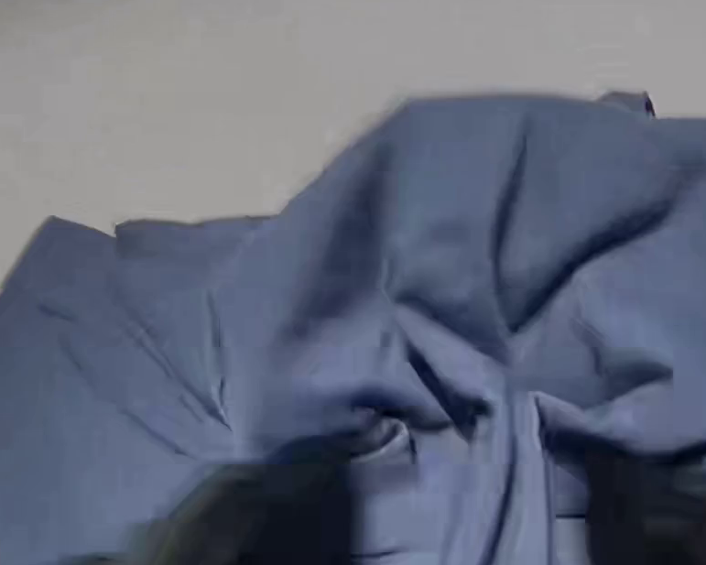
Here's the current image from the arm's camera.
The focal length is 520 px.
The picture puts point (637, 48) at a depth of 11.0 in.
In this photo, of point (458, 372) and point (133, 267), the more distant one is point (133, 267).
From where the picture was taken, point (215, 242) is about 8.9 in away.
